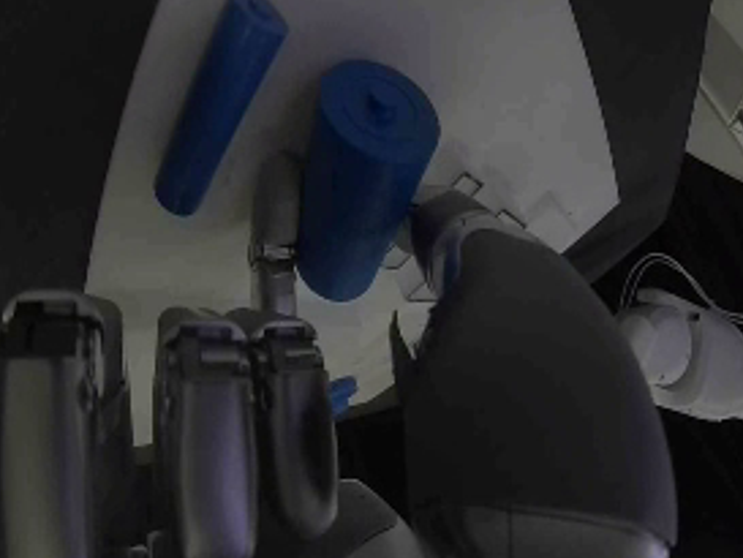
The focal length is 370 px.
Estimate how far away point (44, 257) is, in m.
0.106
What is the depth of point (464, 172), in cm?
14.1
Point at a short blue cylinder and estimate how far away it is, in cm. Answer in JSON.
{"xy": [249, 34], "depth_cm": 6.6}
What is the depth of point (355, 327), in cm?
24.1
